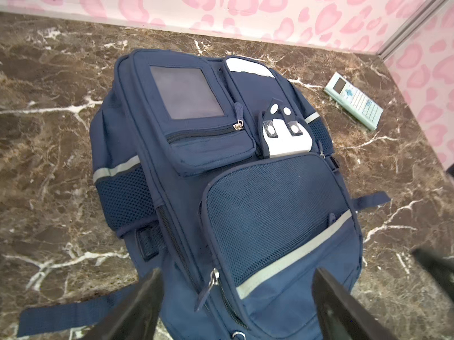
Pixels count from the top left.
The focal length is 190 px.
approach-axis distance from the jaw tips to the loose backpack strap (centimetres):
6.4
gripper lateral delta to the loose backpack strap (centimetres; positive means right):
-19.7
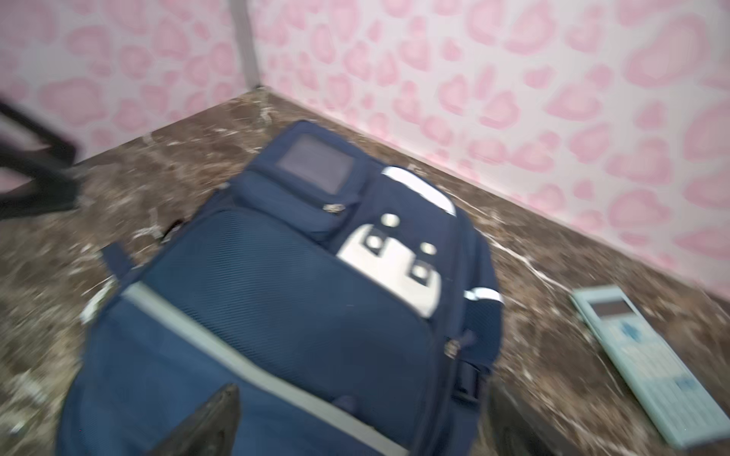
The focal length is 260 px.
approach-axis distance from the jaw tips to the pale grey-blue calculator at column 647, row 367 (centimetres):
14.4
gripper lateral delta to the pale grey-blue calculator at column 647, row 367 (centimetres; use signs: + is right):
+33.9
